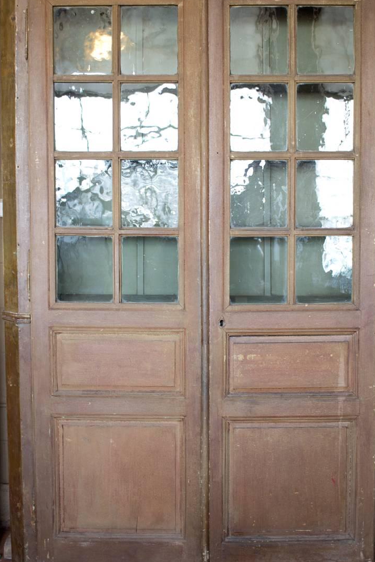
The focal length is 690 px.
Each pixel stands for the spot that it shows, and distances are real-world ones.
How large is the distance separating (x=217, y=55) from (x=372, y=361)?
4.42 feet

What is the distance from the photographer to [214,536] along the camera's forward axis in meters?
2.77

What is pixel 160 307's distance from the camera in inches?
108

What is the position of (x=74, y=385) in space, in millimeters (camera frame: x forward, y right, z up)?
(2796, -454, -421)

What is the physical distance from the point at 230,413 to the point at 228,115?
1177 millimetres

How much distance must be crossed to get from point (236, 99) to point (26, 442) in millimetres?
1608

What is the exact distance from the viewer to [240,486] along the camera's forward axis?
2.78 meters

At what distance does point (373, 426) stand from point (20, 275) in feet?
5.01

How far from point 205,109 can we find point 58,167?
624mm

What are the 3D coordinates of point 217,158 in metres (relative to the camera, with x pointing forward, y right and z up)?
(2.69, 0.12, 0.48)

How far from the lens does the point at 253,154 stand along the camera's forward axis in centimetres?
272

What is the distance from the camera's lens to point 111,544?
279 centimetres

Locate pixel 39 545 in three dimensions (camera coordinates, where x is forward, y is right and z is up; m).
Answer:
(2.81, -0.59, -1.07)

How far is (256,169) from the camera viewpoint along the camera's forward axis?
2749mm

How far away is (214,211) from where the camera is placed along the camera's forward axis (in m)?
2.71

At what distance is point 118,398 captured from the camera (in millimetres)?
2784

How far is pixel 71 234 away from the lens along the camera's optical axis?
2747 mm

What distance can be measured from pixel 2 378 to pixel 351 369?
1663 millimetres
